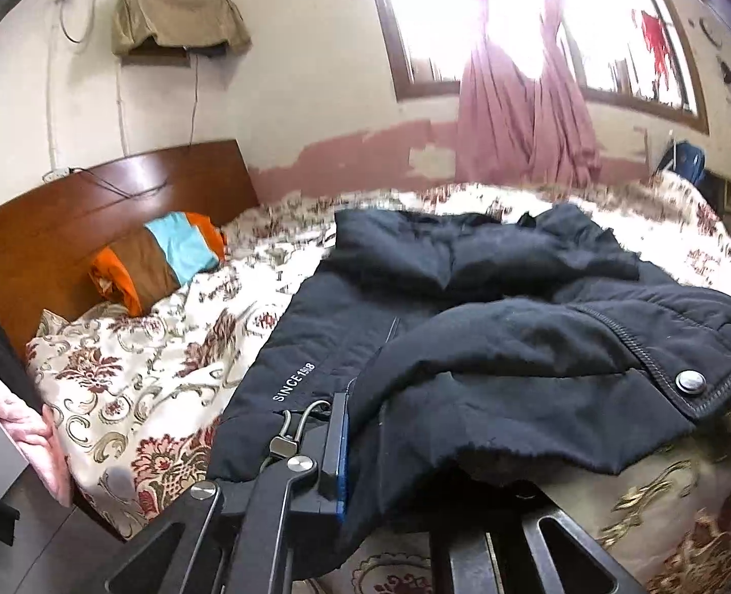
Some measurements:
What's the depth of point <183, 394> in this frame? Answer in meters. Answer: 0.290 meters.
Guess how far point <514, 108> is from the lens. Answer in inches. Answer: Point <514, 108> sits about 41.8 inches away.
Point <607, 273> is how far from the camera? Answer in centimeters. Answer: 30.2 centimeters, roughly.
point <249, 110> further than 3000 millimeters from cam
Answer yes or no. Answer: No.
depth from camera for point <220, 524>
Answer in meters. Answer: Depth: 0.056 meters.
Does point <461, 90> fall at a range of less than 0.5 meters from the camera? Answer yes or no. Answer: No.
